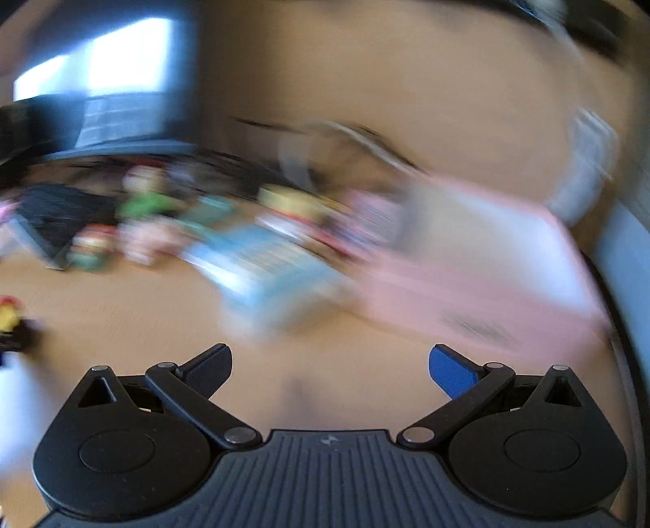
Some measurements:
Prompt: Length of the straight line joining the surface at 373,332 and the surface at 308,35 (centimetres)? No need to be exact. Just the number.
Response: 39

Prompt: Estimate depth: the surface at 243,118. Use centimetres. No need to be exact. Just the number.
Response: 44

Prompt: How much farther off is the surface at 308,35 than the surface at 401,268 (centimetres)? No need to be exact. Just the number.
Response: 12

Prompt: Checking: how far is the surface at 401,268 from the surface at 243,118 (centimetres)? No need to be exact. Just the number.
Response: 39

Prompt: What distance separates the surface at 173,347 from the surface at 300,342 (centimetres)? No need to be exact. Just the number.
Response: 11

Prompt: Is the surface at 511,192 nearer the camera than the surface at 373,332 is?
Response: No

